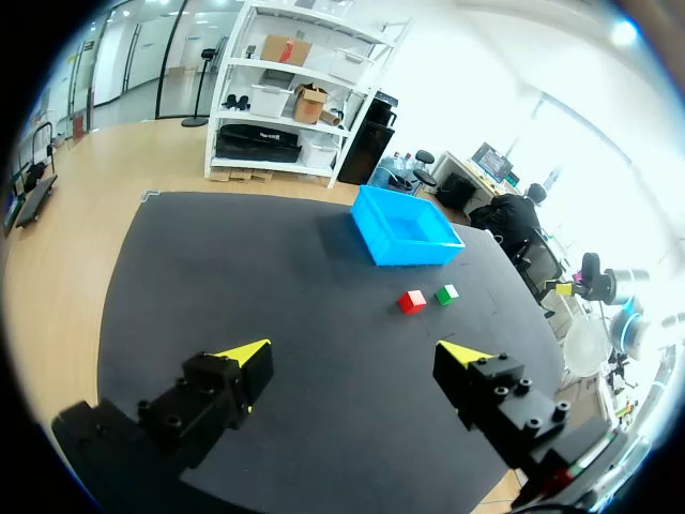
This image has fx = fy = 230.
Along the viewing direction, how far away is the spot at pixel (x=355, y=341)? Answer in centimetres.
29.8
Which is further off, the spot at pixel (x=291, y=178) or the spot at pixel (x=438, y=122)?
spot at pixel (x=438, y=122)
What is the distance between the spot at pixel (x=291, y=178) and the spot at pixel (x=484, y=346), measured point to point? Answer in centimetres.
187.6
Tell me the distance from the viewpoint to the spot at pixel (x=484, y=346). Answer in centimetres.
38.5
By what amount is the spot at pixel (x=211, y=116) deeper than the spot at pixel (x=258, y=438)? Answer in centimetres.
91.9
Please compute the straight-line distance between the spot at pixel (x=211, y=116) and the spot at pixel (x=438, y=122). Answer in centimetres.
232.6
